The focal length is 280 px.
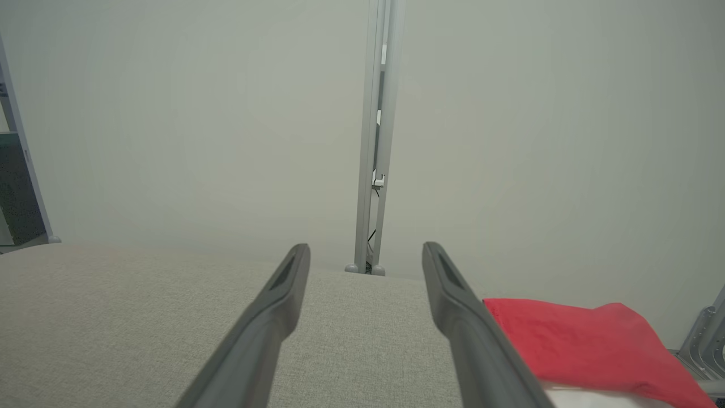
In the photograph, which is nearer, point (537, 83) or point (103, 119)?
point (537, 83)

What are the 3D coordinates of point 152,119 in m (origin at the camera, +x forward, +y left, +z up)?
(0.724, 0.556, 0.279)

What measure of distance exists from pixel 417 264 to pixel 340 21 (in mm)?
622

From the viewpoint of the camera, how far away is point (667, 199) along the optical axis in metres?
0.639

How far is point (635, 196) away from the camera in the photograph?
0.649 meters

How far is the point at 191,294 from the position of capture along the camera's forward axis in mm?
381

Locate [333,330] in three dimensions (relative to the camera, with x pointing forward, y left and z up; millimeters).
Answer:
(332, 34, -125)

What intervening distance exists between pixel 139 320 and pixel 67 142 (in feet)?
2.648

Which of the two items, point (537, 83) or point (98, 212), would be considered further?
point (98, 212)

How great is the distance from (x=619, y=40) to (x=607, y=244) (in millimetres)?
466

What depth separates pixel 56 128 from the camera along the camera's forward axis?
75.4cm

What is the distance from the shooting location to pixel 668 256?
67.4 cm

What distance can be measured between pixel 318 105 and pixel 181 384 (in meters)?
0.617

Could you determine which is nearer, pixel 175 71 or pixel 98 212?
pixel 175 71

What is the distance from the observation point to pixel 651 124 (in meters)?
0.604

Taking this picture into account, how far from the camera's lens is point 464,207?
714 millimetres

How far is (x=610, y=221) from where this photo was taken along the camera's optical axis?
673 mm

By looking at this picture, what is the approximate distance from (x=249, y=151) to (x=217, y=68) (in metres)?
0.209

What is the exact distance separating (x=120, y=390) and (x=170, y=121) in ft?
2.303

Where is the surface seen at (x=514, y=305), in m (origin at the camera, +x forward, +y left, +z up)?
(0.339, -0.186, -0.097)

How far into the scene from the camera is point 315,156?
2.339 feet
